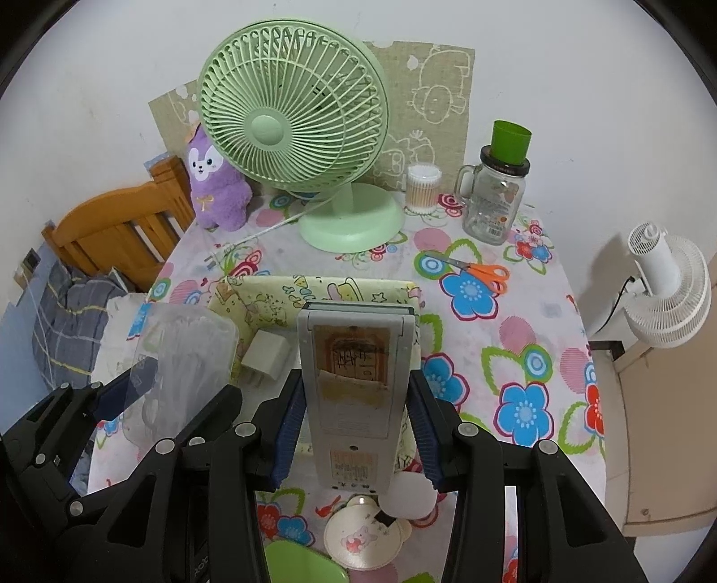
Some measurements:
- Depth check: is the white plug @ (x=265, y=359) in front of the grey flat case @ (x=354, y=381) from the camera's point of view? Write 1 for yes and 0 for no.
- 0
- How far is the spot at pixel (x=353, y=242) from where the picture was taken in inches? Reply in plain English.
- Estimated at 15.5 inches.
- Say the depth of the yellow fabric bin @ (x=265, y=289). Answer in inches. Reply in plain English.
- It's roughly 10.3 inches from the lens.
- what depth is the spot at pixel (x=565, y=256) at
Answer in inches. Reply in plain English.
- The spot at pixel (x=565, y=256) sits about 21.7 inches away.
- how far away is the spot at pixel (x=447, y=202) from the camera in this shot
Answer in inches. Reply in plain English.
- That's 18.0 inches.
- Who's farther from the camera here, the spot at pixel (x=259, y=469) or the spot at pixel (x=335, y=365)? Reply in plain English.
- The spot at pixel (x=335, y=365), by depth.
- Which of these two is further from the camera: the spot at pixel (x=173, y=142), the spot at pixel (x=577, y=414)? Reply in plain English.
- I'd go with the spot at pixel (x=173, y=142).
